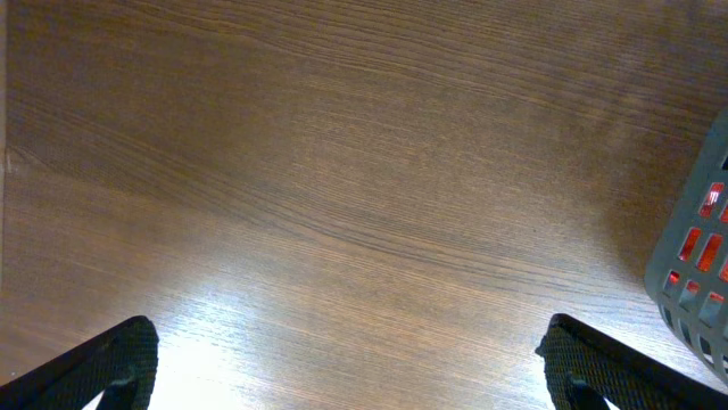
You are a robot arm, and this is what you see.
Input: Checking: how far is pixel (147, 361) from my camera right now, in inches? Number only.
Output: 3.0
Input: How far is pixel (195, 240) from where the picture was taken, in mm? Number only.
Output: 393
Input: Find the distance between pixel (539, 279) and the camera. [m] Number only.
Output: 0.346
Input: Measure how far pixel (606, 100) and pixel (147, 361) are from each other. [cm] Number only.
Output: 36.7
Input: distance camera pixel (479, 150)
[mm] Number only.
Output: 335
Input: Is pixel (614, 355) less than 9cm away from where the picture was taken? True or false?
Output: true
